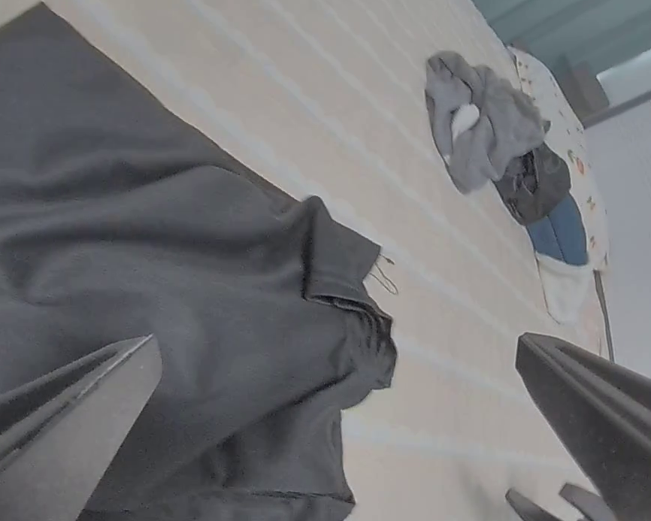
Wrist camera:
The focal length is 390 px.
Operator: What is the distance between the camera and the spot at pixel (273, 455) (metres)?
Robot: 0.20 metres.
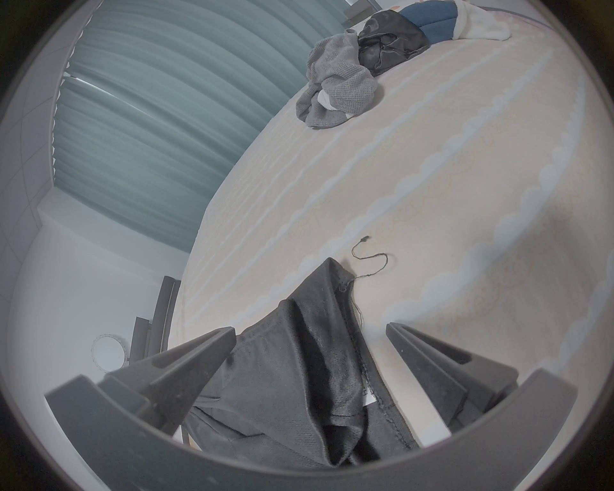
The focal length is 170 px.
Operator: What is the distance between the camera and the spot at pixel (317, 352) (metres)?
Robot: 0.10 metres.
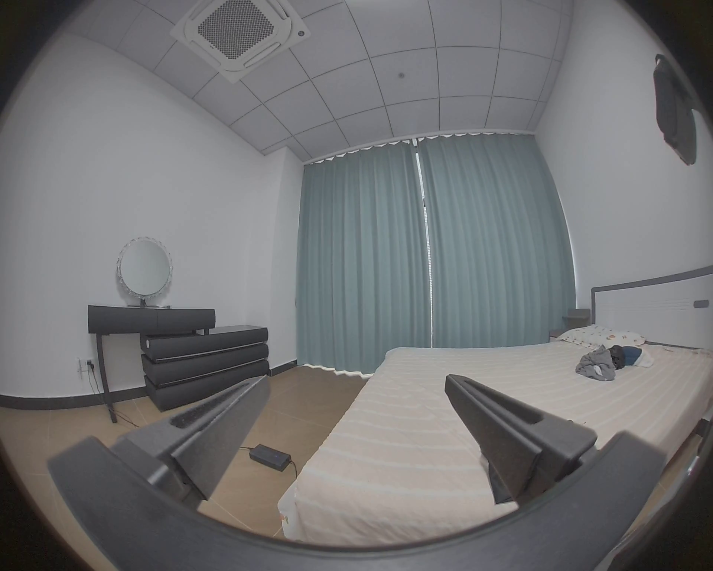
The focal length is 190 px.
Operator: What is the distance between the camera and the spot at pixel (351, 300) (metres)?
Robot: 2.17 metres.
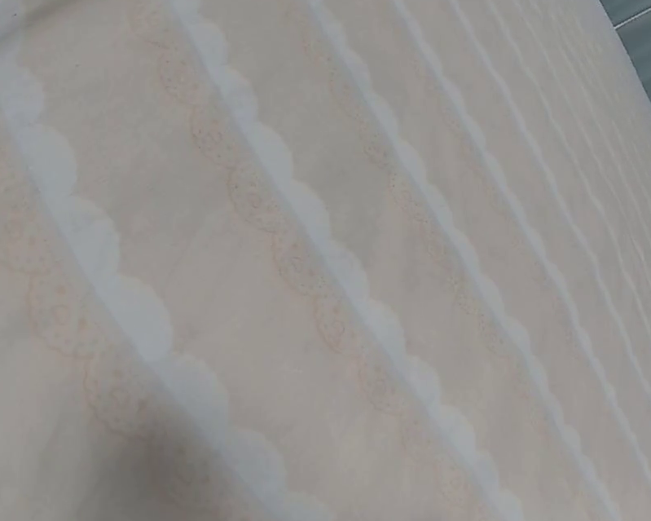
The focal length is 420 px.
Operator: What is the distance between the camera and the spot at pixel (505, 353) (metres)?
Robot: 0.21 metres.
